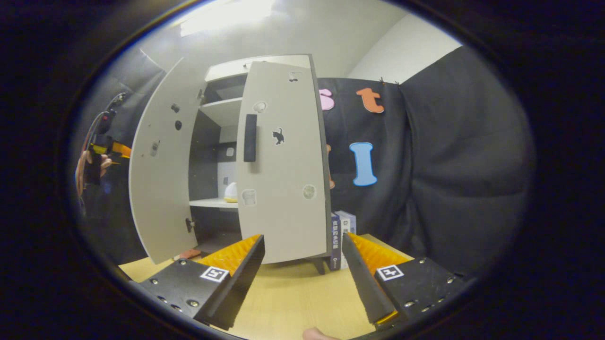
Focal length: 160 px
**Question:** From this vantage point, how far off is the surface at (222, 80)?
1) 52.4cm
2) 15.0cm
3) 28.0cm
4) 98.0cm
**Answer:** 1)

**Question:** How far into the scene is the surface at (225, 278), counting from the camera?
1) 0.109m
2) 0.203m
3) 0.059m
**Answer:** 3)

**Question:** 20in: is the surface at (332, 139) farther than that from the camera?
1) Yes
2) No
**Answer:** 1)

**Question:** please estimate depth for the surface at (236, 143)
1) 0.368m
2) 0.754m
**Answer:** 2)

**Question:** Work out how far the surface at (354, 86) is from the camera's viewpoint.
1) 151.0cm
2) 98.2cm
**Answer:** 2)

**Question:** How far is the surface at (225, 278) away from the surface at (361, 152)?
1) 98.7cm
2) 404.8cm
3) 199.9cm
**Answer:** 1)

